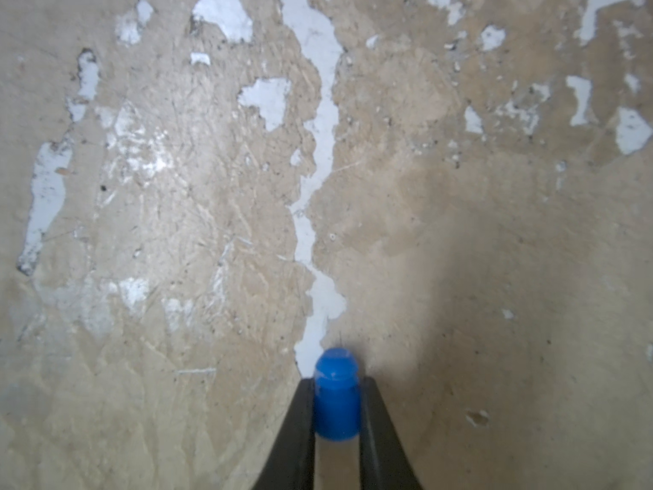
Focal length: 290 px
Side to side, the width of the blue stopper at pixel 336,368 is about 1.3 cm.
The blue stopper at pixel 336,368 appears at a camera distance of 8.7 cm.
